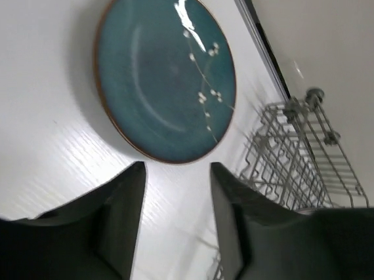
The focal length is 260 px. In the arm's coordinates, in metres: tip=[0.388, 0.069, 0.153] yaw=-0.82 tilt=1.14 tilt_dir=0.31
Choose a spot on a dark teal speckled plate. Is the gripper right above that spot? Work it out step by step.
Dark teal speckled plate: at (165, 69)
Spot straight below the gripper: (83, 163)
Gap right in the picture ≈ 0.093 m
Gap up in the picture ≈ 0.114 m
Picture right, in the arm's axes = (cos(yaw), sin(yaw)) = (cos(-0.82), sin(-0.82)) = (0.682, -0.731)
Picture up, in the arm's axes = (-sin(yaw), cos(yaw)) = (0.731, 0.682)
Move = gap right × picture right + gap up × picture up = 0.093 × (0.682, -0.731) + 0.114 × (0.731, 0.682) = (0.147, 0.010) m
Goal = tip + move = (0.388, 0.069) + (0.147, 0.010) = (0.535, 0.079) m
Length of the move = √(0.147² + 0.010²) = 0.147 m
Lined up (within 0.02 m)? 0.147 ≥ 0.02, so no
